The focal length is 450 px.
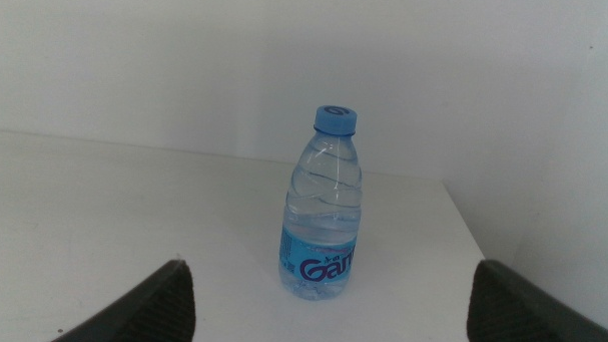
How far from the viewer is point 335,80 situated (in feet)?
1.963

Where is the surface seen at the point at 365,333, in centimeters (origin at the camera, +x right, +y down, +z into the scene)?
(4.9, 13.1, 36.6)

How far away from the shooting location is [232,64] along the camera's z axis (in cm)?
59.0

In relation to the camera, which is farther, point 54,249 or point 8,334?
point 54,249

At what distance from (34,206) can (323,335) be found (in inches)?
13.05

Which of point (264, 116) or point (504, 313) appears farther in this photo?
point (264, 116)

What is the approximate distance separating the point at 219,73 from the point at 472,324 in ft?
1.738

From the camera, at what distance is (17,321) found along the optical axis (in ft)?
1.085

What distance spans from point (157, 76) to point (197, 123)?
0.080 meters

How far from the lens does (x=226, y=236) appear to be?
46.9 cm

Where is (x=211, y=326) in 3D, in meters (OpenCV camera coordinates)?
(-0.072, 0.121, 0.352)

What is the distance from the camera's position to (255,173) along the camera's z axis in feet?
2.023

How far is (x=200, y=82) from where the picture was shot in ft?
1.973

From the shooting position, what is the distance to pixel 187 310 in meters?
0.113

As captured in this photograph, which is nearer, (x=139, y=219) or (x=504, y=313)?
(x=504, y=313)

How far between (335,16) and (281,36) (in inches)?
2.77

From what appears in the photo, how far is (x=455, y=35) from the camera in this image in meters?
0.573

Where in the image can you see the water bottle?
(324, 203)
